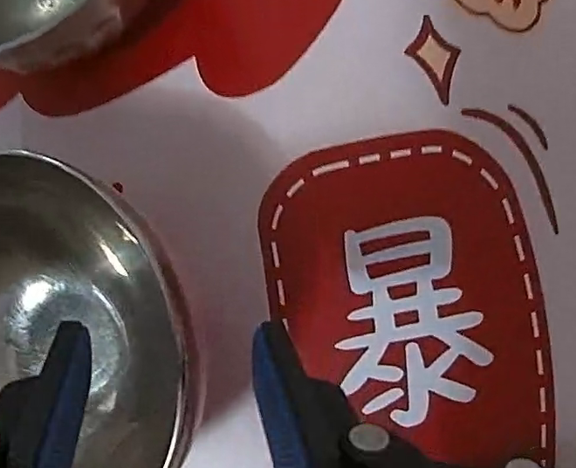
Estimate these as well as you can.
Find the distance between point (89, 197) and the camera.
12.9 cm
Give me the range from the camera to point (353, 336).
18.1 cm
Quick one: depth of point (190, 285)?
19.1 cm
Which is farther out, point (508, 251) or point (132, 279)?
point (508, 251)
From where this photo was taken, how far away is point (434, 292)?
17.9 cm
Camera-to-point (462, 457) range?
17.1 cm
